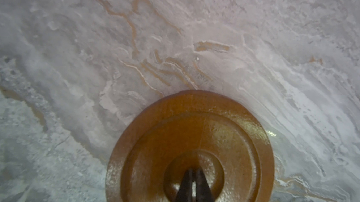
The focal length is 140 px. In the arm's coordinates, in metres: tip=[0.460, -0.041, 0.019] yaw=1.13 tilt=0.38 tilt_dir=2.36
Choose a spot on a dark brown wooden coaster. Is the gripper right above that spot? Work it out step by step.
Dark brown wooden coaster: pixel (191, 146)
Where the gripper would land: (192, 170)
Error right in the picture ≈ -0.001 m
Error up in the picture ≈ 0.019 m
Picture right, in the arm's axes = (cos(yaw), sin(yaw)) = (cos(1.13), sin(1.13)) = (0.427, 0.904)
Picture up, in the arm's axes = (-sin(yaw), cos(yaw)) = (-0.904, 0.427)
Move = error right × picture right + error up × picture up = -0.001 × (0.427, 0.904) + 0.019 × (-0.904, 0.427) = (-0.018, 0.007) m
Goal = tip + move = (0.460, -0.041) + (-0.018, 0.007) = (0.442, -0.034) m
Distance to move = √((-0.018)² + 0.007²) = 0.019 m
Lined up (within 0.02 m)? 0.019 < 0.02, so yes
